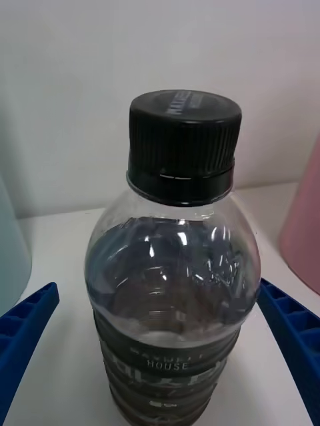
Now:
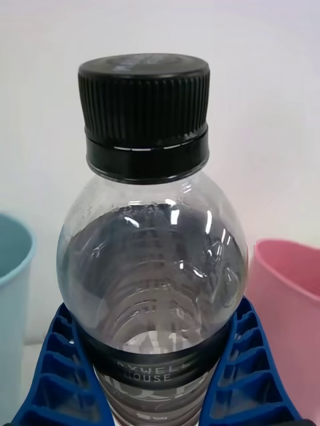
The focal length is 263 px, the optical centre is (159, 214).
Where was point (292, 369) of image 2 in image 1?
out of view
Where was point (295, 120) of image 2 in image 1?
out of view
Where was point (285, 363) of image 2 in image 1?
out of view
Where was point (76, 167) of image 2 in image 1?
out of view
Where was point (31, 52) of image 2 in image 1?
out of view
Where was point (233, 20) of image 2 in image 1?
out of view
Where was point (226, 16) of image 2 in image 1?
out of view
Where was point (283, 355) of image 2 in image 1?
out of view
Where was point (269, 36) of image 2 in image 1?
out of view
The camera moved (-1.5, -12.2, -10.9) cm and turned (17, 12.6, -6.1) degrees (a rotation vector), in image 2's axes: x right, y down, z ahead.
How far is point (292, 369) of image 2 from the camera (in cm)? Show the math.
In image 1: out of view, so can't triangulate
Depth ≈ 28.8 cm
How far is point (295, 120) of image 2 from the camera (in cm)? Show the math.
In image 1: out of view, so can't triangulate
Depth ≈ 40.5 cm
